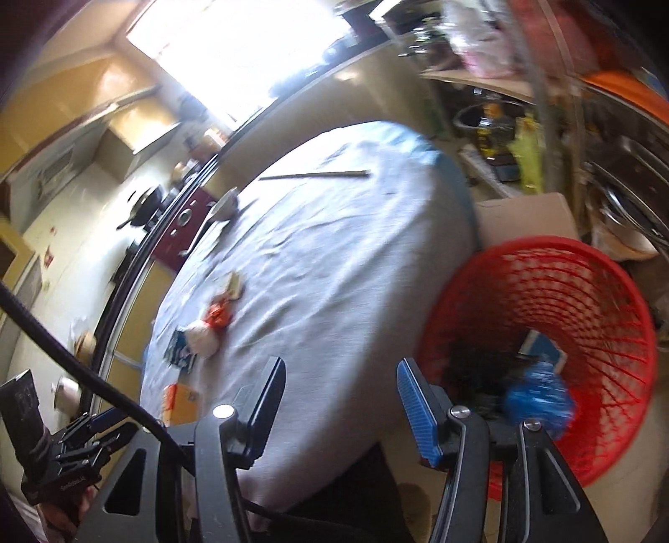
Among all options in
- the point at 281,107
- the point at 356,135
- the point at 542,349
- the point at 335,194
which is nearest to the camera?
the point at 542,349

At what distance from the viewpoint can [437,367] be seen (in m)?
0.229

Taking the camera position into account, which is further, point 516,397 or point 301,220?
point 301,220

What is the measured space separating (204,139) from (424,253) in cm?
223.9

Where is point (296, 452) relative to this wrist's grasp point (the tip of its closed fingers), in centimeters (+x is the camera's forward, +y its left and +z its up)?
(5.2, 3.6, -9.4)

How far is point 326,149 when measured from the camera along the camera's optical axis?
1.729 feet

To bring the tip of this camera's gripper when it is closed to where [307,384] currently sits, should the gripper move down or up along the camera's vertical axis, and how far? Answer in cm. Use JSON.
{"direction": "down", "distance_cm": 4.2}

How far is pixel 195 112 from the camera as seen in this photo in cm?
150.4

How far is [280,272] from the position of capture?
1.122 feet

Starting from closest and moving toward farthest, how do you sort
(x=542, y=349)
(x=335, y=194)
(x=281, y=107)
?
1. (x=542, y=349)
2. (x=335, y=194)
3. (x=281, y=107)

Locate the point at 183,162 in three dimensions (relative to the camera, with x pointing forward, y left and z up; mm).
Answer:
(1752, 1378, 1177)

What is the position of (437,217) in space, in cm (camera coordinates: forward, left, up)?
(22.0, -9.2, 7.2)

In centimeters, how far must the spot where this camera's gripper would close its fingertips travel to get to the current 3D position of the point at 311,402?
9.4

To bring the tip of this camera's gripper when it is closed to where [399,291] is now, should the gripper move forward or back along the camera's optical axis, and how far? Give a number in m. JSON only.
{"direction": "forward", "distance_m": 0.076}

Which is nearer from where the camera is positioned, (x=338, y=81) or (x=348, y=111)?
(x=338, y=81)

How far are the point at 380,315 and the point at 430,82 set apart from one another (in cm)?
101.6

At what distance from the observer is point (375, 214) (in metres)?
0.280

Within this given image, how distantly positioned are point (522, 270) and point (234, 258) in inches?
19.08

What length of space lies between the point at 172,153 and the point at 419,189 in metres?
2.489

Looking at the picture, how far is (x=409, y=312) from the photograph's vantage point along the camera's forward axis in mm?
198

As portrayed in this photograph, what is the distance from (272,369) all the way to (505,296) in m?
0.274

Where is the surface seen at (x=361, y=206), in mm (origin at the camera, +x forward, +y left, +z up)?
(309, -28, 111)

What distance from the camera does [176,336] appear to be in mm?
371

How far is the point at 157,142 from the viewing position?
1.353 meters

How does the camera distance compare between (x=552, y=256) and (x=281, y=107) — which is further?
(x=281, y=107)

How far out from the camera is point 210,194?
1243mm

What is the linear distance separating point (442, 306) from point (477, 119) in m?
0.942
